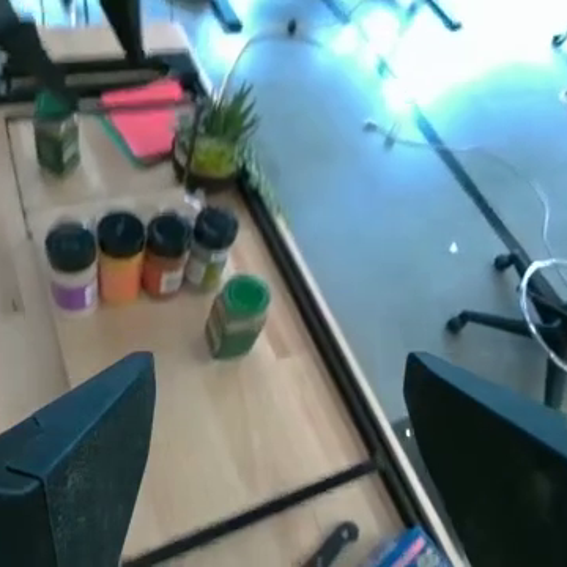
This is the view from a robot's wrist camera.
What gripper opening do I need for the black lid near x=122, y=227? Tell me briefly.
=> 1.6 in, roughly.
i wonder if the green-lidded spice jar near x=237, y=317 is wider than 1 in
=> Yes.
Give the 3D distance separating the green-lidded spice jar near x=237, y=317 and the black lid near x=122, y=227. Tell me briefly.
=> About 5.3 in, straight-line.
